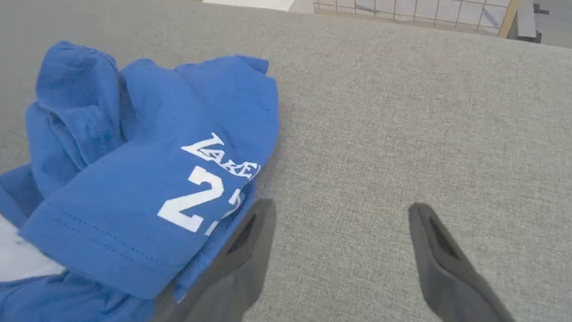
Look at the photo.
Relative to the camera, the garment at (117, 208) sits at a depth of 17 centimetres.
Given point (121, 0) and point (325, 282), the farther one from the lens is point (121, 0).
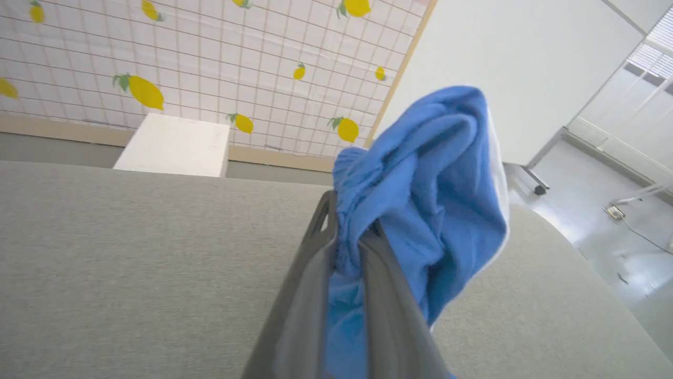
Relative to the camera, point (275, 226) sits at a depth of 30 centimetres.
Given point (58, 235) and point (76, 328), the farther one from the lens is point (58, 235).
